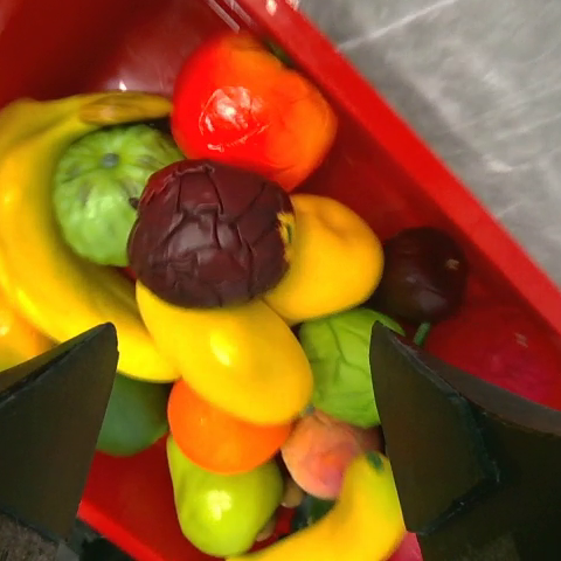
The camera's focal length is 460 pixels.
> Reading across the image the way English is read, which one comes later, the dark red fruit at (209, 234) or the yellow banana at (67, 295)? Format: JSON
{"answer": "the dark red fruit"}
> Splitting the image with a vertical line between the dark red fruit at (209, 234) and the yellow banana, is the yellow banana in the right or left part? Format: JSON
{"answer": "left"}
